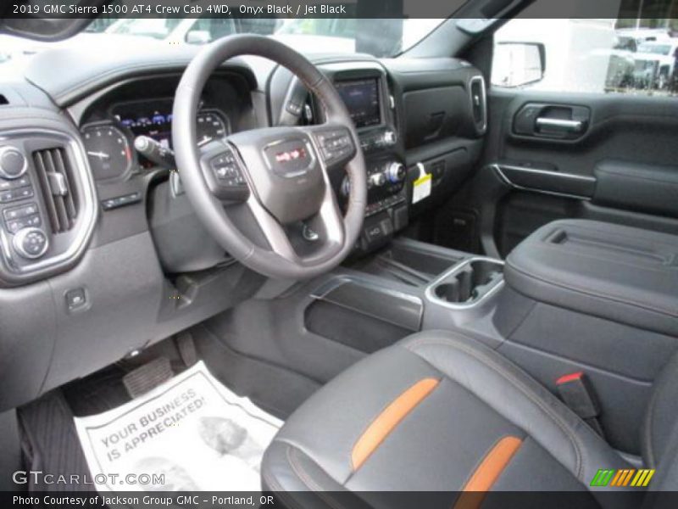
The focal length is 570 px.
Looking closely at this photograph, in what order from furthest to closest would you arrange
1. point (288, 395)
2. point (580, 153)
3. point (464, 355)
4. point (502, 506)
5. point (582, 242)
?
point (580, 153) > point (288, 395) > point (582, 242) > point (464, 355) > point (502, 506)

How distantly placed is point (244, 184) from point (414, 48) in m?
1.41

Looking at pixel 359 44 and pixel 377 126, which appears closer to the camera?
pixel 377 126

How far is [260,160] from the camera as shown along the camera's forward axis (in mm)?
963

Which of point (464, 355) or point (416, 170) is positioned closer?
point (464, 355)

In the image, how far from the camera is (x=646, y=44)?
1855mm

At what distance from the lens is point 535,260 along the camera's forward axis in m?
1.20

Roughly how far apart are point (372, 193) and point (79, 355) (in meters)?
0.84

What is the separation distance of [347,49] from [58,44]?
875mm

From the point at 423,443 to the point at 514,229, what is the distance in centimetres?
143

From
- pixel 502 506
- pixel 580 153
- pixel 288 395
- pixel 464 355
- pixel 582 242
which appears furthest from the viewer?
pixel 580 153

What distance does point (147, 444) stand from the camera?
4.32ft

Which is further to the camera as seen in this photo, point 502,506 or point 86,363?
point 86,363

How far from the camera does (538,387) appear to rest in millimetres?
1031

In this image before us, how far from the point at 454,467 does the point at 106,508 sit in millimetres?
793

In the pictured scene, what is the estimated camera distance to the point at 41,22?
3.56 ft

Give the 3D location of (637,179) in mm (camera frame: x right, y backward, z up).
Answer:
(951, -1827, 239)

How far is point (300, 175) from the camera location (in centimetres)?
101

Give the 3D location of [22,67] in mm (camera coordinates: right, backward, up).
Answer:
(-580, -1052, 342)

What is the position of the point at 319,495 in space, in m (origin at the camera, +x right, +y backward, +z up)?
(-0.03, -0.81, -0.34)

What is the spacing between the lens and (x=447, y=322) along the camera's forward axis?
1.30 m

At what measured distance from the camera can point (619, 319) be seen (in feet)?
3.45

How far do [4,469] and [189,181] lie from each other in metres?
0.79
